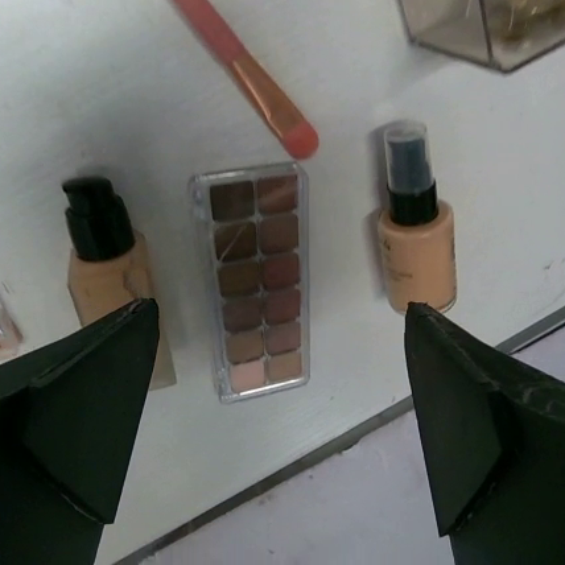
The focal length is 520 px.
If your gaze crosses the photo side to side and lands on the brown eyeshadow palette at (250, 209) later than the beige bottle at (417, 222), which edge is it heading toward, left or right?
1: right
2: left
2
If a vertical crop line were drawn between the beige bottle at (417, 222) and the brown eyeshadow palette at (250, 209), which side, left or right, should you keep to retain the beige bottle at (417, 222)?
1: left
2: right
2
